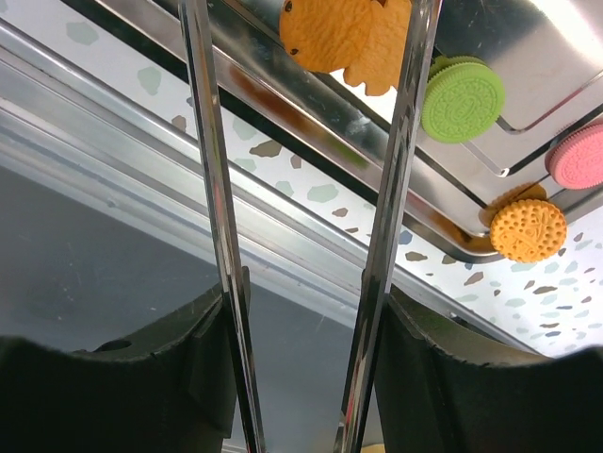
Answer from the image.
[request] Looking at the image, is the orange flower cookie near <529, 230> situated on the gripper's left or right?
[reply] right
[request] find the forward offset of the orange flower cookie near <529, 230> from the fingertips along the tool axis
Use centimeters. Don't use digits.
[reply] eight centimetres
